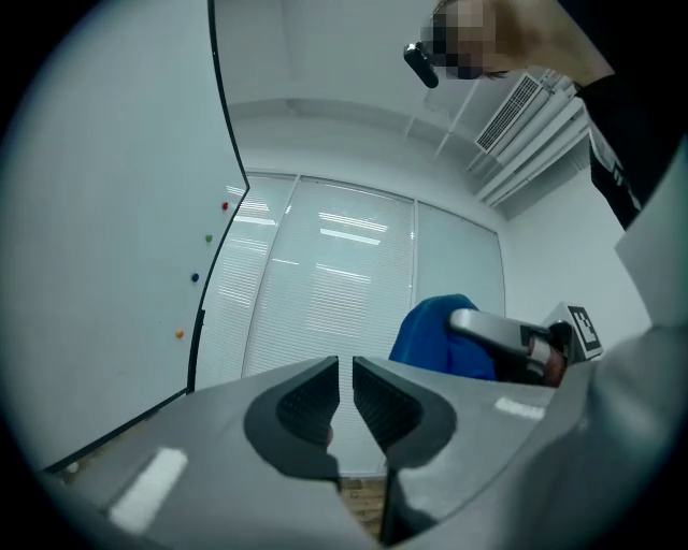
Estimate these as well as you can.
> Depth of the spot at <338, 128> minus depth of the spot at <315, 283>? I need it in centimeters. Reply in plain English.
The front-to-back separation from the spot at <315, 283> back to the spot at <338, 128> is 48 cm.
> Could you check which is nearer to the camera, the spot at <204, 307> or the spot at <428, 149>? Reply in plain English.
Of the spot at <204, 307> and the spot at <428, 149>, the one in front from the camera's view is the spot at <204, 307>.
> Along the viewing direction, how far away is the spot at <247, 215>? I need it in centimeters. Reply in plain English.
The depth of the spot at <247, 215> is 126 cm.
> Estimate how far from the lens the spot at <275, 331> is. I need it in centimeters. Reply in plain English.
The spot at <275, 331> is at a depth of 106 cm.
